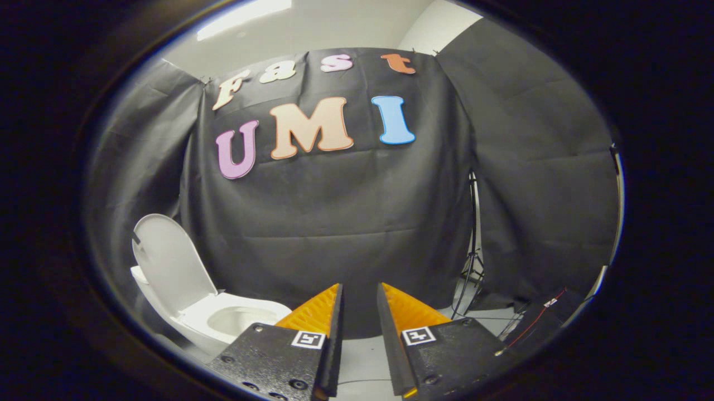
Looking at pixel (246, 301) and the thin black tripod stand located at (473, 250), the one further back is the thin black tripod stand located at (473, 250).
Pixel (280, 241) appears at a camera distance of seventy-one centimetres.
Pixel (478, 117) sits sixty-nine centimetres from the camera.
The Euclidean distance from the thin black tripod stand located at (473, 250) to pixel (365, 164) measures eighty-nine centimetres.
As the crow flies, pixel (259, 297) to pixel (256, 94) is one hundred twenty-five centimetres.
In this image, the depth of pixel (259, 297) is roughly seventy-three centimetres.
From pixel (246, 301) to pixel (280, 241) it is thirty-four centimetres.
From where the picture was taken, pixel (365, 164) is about seventy-one centimetres away.
